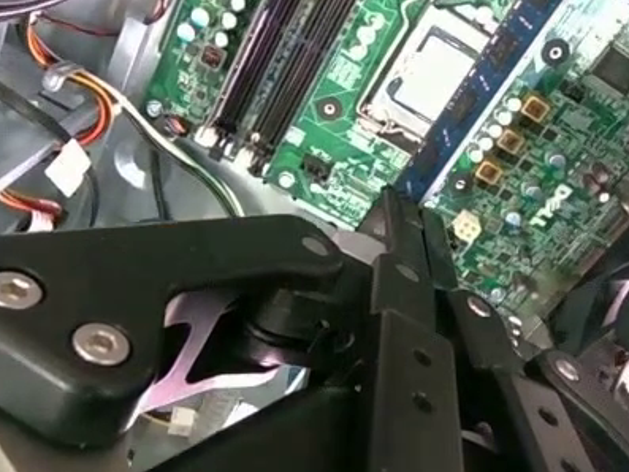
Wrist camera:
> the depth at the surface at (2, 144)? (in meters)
0.239 m
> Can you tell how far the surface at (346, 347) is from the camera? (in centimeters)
11.2 cm
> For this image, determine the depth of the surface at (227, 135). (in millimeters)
304 mm
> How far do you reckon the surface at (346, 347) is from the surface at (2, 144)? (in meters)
0.183 m
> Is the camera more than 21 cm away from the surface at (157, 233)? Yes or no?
no
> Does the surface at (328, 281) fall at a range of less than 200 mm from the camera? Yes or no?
yes
